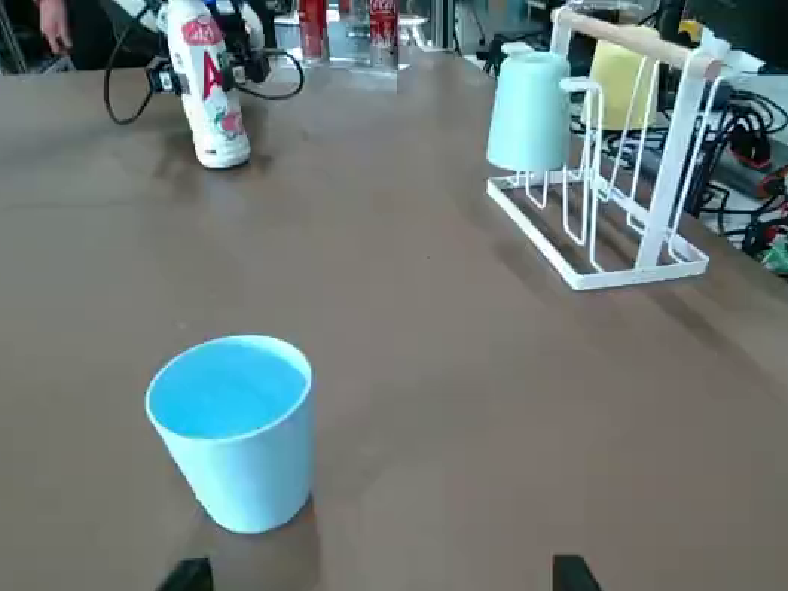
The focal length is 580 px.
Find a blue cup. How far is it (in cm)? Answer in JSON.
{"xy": [528, 140], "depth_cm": 49.6}
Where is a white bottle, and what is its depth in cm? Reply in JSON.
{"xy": [198, 49], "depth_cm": 61.1}
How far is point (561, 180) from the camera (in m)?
0.66
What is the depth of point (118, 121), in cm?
88.0
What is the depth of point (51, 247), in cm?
55.8
